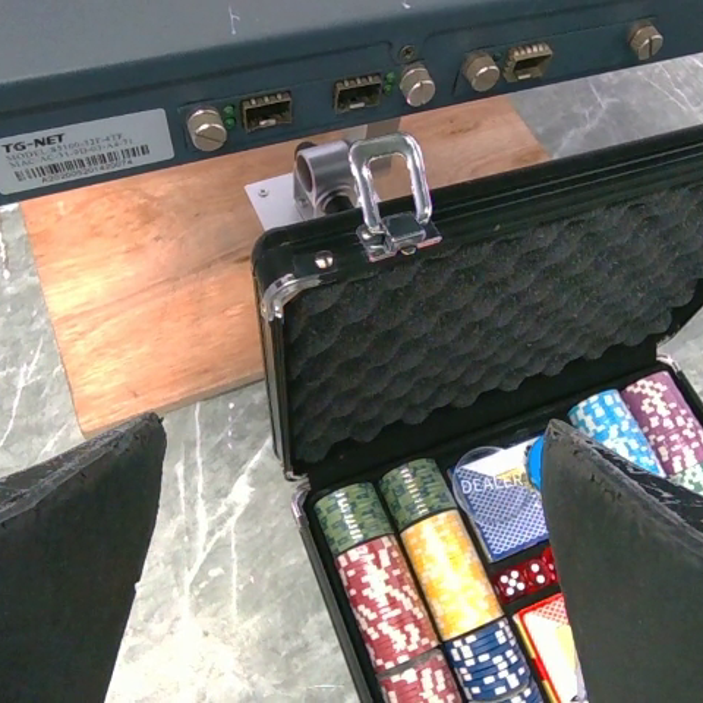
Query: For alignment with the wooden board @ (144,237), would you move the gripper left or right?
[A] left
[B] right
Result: A
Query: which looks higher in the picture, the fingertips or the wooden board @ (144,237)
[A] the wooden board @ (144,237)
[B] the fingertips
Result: A
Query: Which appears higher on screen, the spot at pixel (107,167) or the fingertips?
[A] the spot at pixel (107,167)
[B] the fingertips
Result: A
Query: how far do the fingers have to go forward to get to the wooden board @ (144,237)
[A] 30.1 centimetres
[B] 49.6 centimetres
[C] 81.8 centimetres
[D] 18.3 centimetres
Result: A
